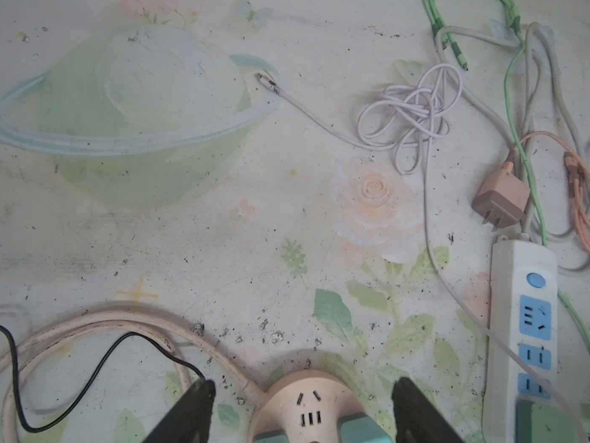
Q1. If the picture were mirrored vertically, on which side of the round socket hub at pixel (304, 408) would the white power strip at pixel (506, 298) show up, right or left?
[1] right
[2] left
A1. [1] right

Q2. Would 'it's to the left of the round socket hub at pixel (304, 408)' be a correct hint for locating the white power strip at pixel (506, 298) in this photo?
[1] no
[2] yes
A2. [1] no

